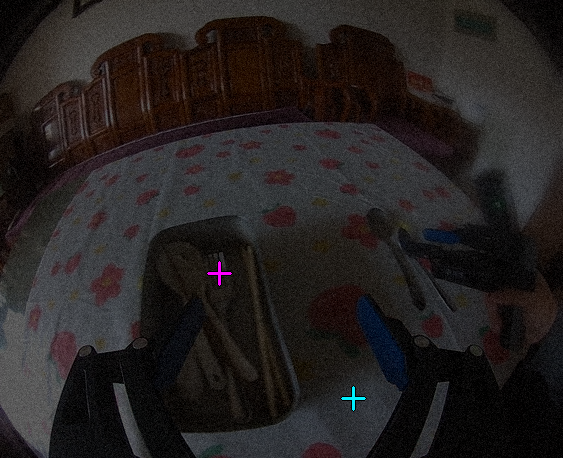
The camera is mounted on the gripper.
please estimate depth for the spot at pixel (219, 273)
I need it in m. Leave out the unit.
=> 0.228
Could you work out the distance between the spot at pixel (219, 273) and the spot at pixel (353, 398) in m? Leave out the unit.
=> 0.190
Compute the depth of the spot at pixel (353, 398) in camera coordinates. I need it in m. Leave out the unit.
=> 0.154
